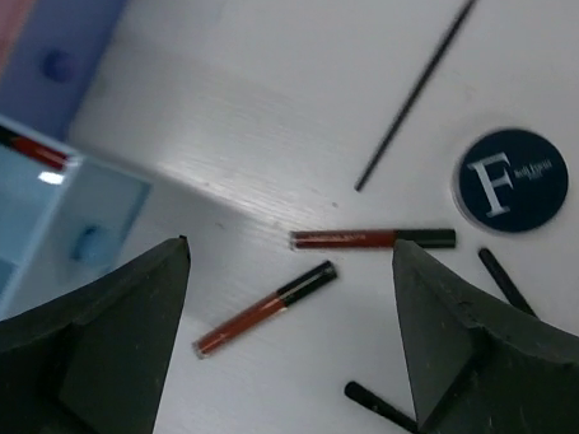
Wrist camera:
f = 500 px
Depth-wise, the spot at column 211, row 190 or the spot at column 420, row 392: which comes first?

spot at column 420, row 392

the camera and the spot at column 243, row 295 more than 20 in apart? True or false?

false

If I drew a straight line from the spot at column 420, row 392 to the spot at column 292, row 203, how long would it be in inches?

8.9

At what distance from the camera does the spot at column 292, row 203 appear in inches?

13.1

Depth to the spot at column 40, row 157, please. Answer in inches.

10.3

